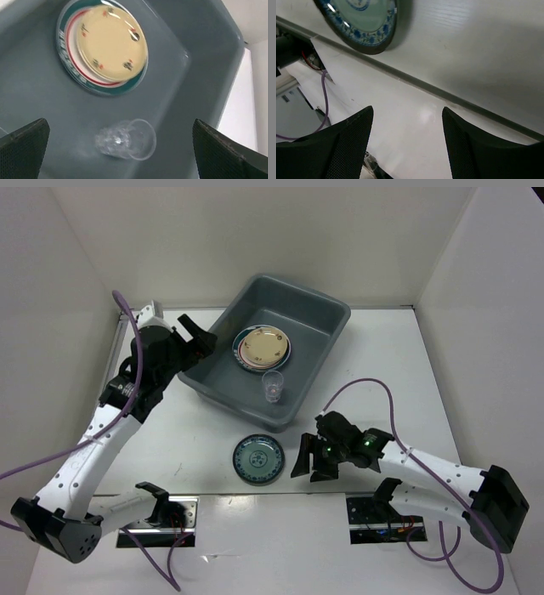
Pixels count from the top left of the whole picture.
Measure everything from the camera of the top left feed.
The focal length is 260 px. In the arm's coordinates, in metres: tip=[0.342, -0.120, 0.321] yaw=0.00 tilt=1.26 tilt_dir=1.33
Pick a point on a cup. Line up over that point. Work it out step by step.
Cup: at (125, 139)
Going straight down, the gripper lands at: (3, 153)
Offset right in the image: about 0.168 m
Offset up in the image: about 0.028 m
Image right, in the arm's axes = (cos(yaw), sin(yaw)) = (cos(0.00), sin(0.00)) = (1.000, 0.000)
Image up, in the arm's axes = (-sin(yaw), cos(yaw)) = (0.000, 1.000)
Move = offset right * image right + offset up * image up = 0.168 * (1.000, 0.000) + 0.028 * (0.000, 1.000) = (0.168, 0.028) m
Goal = tip + move = (0.342, -0.120) + (0.168, 0.028) = (0.510, -0.092) m
Distance to move = sqrt(0.168^2 + 0.028^2) = 0.170 m
Lined up before moving (within 0.02 m)? 0.170 >= 0.02, so no
